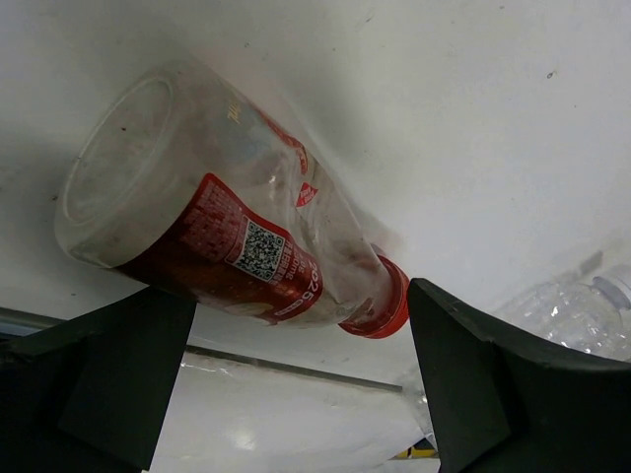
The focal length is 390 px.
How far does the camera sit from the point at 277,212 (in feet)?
0.402

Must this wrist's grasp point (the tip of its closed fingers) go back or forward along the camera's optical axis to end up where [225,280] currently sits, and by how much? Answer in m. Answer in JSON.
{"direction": "back", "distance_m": 0.040}

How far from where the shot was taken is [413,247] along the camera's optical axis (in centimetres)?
21.2

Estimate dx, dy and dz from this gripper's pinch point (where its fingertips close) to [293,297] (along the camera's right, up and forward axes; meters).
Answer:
(-0.001, -0.002, -0.024)

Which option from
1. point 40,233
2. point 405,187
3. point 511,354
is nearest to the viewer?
point 511,354

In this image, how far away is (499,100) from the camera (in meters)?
0.167

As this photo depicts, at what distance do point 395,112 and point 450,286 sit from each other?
5.62 inches

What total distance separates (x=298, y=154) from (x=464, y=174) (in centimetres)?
9.7

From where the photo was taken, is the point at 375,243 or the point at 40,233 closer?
the point at 40,233

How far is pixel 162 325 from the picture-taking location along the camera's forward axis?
0.389 feet

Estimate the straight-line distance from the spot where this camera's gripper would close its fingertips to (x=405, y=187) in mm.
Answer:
70

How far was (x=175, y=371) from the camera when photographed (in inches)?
5.15

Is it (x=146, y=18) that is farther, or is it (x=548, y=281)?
(x=548, y=281)

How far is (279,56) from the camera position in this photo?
0.121 m

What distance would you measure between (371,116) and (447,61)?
3.5 centimetres

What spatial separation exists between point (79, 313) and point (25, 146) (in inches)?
2.89

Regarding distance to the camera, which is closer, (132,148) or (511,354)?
(511,354)

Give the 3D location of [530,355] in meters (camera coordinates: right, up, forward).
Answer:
(0.040, -0.022, 0.072)

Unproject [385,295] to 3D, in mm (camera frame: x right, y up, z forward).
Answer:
(31, -25, 174)

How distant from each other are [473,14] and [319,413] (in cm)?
27.1

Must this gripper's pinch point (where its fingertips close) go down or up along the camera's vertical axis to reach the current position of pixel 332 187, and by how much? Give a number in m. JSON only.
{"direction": "up", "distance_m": 0.038}

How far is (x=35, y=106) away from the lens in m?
0.104

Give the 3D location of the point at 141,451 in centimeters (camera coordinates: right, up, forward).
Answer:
(-4.8, -5.9, 10.6)

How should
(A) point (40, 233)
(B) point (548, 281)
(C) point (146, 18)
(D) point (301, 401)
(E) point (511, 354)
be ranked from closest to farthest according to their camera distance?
(E) point (511, 354), (C) point (146, 18), (A) point (40, 233), (D) point (301, 401), (B) point (548, 281)

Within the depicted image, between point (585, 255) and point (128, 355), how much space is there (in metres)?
0.337

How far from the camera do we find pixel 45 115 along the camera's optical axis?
0.350 feet

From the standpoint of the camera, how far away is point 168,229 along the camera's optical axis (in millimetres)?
96
